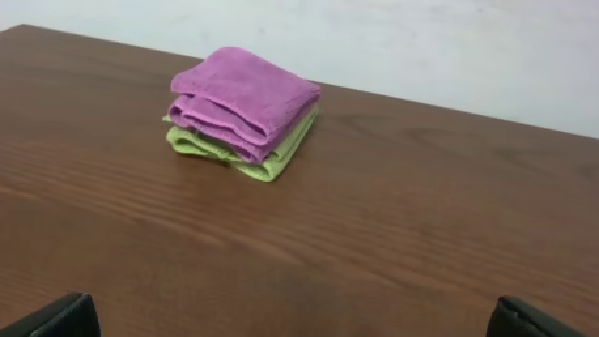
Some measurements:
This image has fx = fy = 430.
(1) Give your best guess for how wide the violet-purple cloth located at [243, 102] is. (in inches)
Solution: 4.7 inches
